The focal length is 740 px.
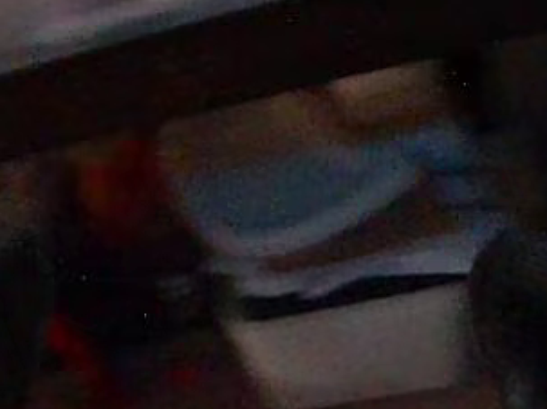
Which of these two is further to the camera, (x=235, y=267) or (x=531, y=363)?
(x=235, y=267)

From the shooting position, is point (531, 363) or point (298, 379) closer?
point (531, 363)

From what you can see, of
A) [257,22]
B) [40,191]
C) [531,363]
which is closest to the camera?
[531,363]

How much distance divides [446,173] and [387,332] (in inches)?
8.67

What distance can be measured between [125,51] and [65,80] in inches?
1.69

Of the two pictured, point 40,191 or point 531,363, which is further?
point 40,191

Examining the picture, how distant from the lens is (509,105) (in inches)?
34.82

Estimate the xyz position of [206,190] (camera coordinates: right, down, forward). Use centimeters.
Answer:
(-9.1, -1.9, 99.0)

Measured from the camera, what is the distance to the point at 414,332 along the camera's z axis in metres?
0.942

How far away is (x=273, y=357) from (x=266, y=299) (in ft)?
0.322

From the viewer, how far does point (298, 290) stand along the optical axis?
2.941 ft

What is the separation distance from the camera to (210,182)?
1003mm

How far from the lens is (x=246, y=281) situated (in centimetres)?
91.6

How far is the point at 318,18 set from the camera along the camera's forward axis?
442 mm

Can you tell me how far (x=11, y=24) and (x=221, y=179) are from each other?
54.4cm

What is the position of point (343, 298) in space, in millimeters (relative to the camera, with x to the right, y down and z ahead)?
(85, 115, 899)

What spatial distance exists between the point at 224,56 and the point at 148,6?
0.055 meters

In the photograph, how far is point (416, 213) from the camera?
946mm

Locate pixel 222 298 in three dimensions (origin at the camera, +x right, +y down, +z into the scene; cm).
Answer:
(-6.5, 12.1, 93.2)

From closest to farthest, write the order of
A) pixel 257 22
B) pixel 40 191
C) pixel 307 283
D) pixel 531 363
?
pixel 531 363, pixel 257 22, pixel 307 283, pixel 40 191

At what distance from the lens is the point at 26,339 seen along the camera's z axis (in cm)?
8.8

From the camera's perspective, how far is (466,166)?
97.2 cm

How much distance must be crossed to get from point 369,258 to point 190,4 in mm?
534
